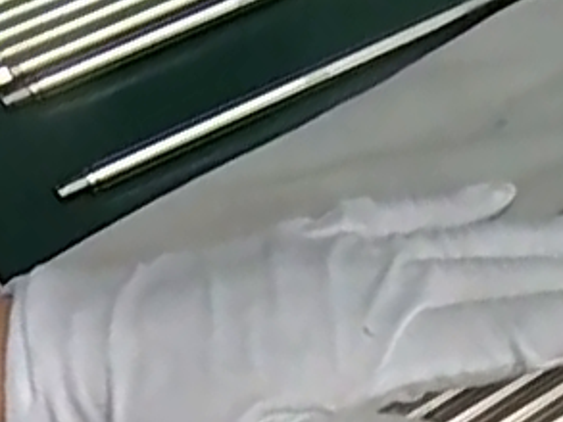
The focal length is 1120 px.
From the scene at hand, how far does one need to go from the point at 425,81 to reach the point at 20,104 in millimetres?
132

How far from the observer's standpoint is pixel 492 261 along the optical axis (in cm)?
29.0

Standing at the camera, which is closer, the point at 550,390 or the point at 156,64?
the point at 550,390

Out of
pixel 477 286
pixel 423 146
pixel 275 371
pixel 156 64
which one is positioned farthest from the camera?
pixel 156 64

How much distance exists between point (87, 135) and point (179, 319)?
0.393 feet

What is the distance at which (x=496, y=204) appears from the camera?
12.84 inches

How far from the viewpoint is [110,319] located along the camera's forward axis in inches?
10.38

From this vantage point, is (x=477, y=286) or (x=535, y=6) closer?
(x=477, y=286)

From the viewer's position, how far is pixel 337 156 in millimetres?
343

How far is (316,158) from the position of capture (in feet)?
1.124

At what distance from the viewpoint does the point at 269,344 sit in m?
0.256

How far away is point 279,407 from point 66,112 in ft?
0.533

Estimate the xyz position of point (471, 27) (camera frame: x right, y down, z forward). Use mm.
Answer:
(63, -61, 374)

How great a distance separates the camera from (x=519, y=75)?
36.4cm

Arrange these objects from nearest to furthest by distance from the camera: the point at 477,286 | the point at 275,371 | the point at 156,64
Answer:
the point at 275,371 < the point at 477,286 < the point at 156,64

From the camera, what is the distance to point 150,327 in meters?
0.263

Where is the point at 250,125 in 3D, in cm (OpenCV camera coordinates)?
(-1.0, -2.7, 35.7)

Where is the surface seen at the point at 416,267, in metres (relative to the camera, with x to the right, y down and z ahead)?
(0.034, 0.014, 0.282)

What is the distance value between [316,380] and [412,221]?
0.249 ft

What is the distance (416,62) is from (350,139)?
40 mm

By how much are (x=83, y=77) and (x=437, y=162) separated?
0.122 m

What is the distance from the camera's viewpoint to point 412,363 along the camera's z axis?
258 mm

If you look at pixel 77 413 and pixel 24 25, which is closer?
pixel 77 413
